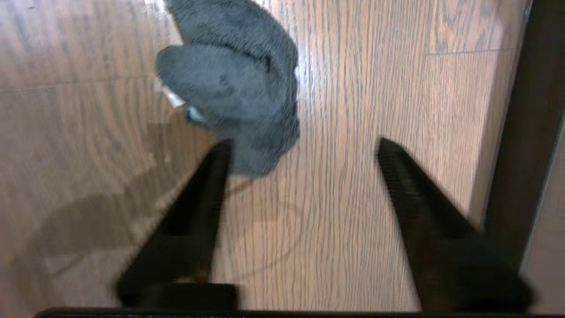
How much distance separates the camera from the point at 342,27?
26.8 centimetres

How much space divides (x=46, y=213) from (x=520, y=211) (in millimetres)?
487

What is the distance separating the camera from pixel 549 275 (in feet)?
1.034

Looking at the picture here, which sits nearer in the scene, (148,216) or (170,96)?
(170,96)

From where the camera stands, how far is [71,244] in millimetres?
252

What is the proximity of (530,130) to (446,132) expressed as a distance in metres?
0.083

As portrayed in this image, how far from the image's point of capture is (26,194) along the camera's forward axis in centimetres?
23.1

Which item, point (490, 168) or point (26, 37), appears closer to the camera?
point (26, 37)

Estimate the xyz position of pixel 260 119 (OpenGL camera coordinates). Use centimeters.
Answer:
(-1.9, 2.9, -22.4)

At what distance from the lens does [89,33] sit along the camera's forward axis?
0.700 ft

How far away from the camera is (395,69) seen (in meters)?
0.295

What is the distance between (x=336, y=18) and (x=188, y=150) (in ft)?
0.594

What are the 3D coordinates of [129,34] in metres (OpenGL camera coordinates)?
(-0.120, 0.094, -0.221)

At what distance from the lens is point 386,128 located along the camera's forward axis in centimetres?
31.1

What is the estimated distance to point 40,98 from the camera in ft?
0.706

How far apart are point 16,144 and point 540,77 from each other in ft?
1.573

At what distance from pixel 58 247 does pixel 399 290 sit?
39.9cm

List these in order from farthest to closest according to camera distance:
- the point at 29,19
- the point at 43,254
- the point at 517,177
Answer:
the point at 517,177 > the point at 43,254 > the point at 29,19

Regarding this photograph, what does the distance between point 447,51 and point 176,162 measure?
0.985 ft

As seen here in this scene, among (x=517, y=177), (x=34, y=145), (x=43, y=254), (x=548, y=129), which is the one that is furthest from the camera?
(x=517, y=177)

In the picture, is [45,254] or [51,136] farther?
[45,254]

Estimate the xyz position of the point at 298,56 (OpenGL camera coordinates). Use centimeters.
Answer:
(1.3, 9.1, -26.2)

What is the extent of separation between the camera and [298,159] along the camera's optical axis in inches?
11.55
